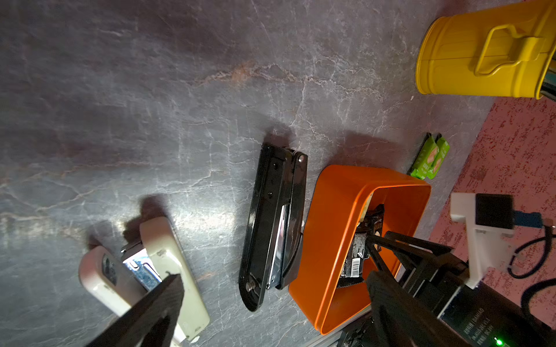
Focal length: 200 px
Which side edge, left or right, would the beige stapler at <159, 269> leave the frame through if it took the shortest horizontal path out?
Left.
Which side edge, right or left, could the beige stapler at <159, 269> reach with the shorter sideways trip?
Left.
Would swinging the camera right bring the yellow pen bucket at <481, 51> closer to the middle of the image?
Yes.
